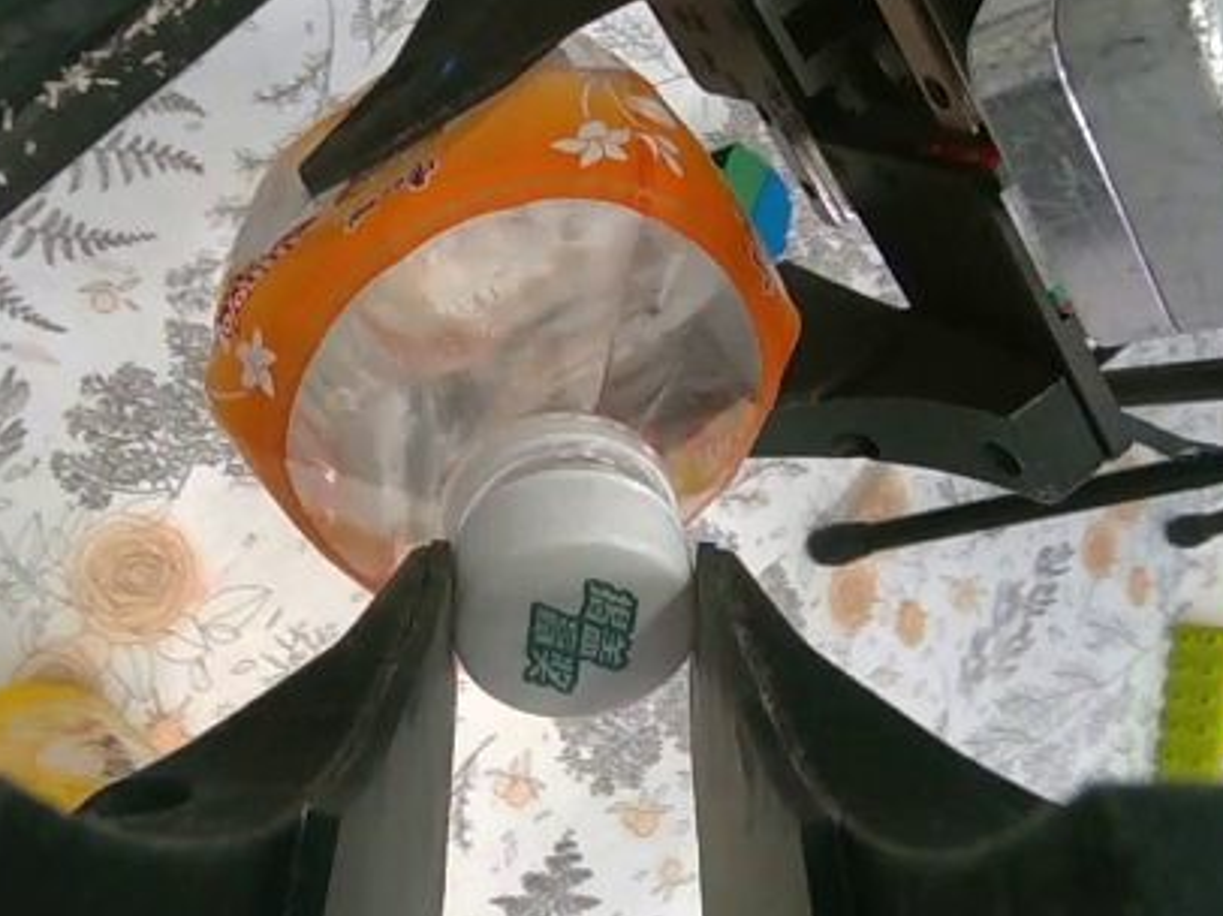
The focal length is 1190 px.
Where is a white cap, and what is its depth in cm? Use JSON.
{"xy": [561, 513], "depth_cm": 13.6}
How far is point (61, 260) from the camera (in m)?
0.379
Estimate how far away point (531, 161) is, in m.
0.176
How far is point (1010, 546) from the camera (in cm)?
59.4
